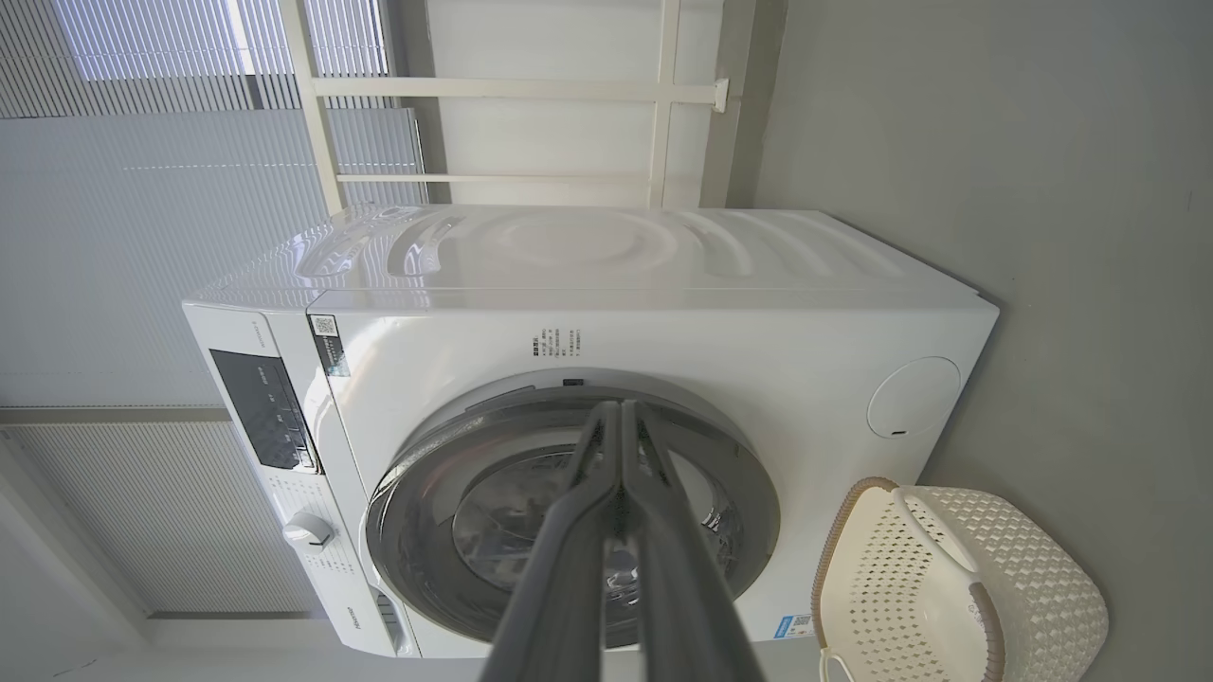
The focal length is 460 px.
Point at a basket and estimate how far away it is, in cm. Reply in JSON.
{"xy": [920, 595], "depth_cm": 53.3}
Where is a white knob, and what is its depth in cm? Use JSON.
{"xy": [309, 531], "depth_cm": 50.2}
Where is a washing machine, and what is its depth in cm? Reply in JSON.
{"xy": [419, 342], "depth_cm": 41.8}
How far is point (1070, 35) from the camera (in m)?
0.369
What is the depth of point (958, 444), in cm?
50.7
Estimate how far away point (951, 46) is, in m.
0.504
